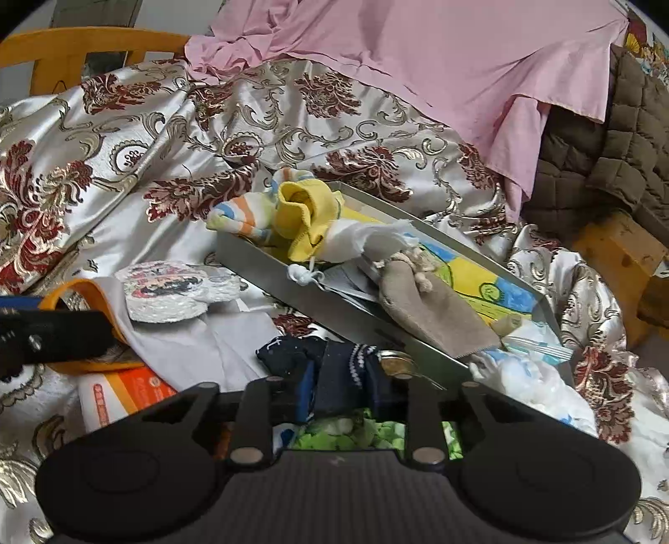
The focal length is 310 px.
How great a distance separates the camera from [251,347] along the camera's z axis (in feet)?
0.569

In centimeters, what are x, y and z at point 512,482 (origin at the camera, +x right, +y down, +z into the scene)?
(3.2, 3.5, 4.2)

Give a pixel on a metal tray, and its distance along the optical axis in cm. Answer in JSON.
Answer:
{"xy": [268, 272], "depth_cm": 24.1}

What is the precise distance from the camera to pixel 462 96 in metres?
0.788

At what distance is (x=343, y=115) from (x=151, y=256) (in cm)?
49.4

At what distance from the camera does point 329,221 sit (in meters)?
0.227

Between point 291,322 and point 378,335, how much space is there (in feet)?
0.226

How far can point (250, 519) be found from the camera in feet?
0.126

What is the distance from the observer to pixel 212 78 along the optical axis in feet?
1.722

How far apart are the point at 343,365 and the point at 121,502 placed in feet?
0.352

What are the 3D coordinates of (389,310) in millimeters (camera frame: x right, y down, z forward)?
(34, 13, 207)

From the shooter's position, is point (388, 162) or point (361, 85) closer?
point (388, 162)

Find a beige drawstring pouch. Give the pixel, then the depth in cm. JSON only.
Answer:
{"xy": [431, 306], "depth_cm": 23.7}

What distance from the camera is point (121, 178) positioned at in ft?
0.809

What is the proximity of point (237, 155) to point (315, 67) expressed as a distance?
39.0 cm

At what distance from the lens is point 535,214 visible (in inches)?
25.08

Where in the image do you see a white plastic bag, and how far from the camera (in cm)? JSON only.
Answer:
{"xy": [531, 377], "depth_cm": 15.3}

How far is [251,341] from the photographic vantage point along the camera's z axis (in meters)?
0.178

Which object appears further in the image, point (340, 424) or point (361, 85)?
point (361, 85)

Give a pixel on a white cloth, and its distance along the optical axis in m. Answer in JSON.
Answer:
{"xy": [356, 239], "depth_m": 0.188}

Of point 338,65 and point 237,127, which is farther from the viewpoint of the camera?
point 338,65

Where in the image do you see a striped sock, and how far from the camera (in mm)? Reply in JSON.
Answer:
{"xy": [238, 214], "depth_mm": 229}

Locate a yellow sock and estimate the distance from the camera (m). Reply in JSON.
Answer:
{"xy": [305, 218], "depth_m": 0.209}
